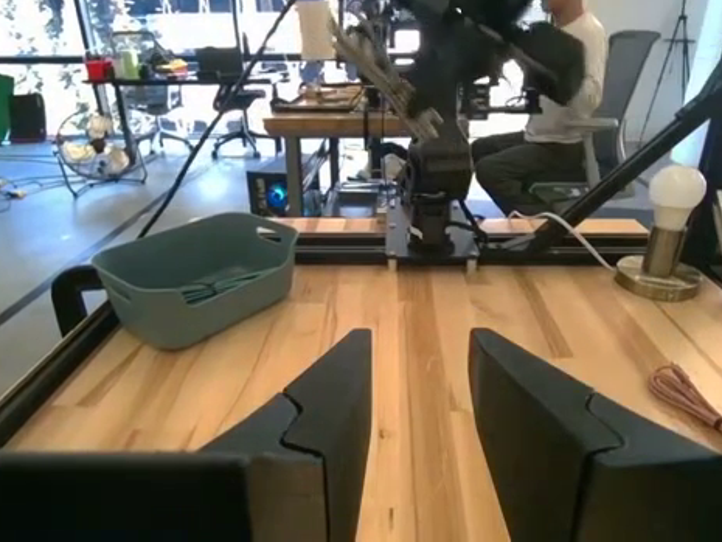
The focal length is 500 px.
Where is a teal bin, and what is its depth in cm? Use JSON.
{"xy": [227, 249], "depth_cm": 66.8}
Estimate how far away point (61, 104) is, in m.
4.21
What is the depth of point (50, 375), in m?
0.46
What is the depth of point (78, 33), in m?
4.04
